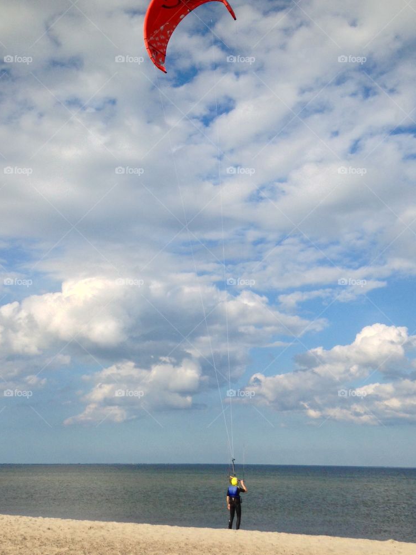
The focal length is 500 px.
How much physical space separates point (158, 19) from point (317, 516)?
932 inches

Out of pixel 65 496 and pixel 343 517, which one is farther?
pixel 65 496

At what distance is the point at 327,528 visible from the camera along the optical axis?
21.4 meters

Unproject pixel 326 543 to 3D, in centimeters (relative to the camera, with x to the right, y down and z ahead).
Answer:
(333, 738, 1427)

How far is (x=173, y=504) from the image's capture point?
31566 mm

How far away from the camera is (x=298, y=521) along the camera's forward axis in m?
23.2

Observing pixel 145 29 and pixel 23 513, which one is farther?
pixel 23 513

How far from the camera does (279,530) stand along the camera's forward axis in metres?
19.7

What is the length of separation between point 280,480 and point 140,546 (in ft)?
211

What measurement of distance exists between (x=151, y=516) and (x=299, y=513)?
786 centimetres

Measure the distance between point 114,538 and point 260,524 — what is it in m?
10.1

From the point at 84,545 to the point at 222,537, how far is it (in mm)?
3877

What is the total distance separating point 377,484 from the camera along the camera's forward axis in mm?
69580

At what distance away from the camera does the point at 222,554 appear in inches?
461

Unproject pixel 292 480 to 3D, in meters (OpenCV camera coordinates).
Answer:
(12.46, 29.64, 74.91)

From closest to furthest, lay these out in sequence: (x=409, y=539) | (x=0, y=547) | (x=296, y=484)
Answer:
1. (x=0, y=547)
2. (x=409, y=539)
3. (x=296, y=484)

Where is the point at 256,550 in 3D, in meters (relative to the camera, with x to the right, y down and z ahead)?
(1.17, 6.49, 12.28)

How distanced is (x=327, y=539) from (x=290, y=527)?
6.57 metres

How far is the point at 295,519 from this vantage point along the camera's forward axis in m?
23.8

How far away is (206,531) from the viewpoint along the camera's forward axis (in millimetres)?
15519

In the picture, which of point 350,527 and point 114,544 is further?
point 350,527

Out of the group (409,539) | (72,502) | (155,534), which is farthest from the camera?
(72,502)

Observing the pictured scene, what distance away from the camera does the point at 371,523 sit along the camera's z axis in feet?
77.1
